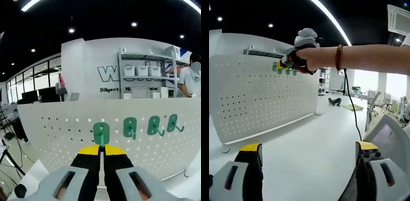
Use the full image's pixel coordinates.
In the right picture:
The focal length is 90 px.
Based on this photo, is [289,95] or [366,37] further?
[366,37]

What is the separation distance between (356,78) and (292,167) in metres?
5.938

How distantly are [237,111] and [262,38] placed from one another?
10.100 feet

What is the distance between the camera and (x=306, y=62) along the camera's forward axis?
258mm

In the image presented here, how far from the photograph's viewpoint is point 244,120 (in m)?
0.301

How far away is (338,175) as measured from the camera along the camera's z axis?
0.194 m

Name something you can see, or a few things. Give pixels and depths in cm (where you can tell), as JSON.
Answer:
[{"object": "white pegboard", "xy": [259, 98], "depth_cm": 34.9}, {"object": "white table", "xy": [309, 146], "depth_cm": 34.0}, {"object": "green hooks", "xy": [280, 71]}, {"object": "cable", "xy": [352, 104]}]

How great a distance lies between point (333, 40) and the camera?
3.165 meters

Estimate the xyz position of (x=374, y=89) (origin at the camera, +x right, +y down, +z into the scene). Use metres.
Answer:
(4.047, -0.717, 4.435)

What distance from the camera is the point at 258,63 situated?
309 mm

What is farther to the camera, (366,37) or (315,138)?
(366,37)

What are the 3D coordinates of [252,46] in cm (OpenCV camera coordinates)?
(-138.6, -133.5, 153.6)

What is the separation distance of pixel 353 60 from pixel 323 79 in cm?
460.9

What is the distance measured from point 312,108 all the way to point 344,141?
1.240 ft

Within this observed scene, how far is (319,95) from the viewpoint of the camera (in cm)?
169.4

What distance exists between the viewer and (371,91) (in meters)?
3.237

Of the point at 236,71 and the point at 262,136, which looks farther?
the point at 262,136

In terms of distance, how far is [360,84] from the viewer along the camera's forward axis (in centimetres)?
490.1
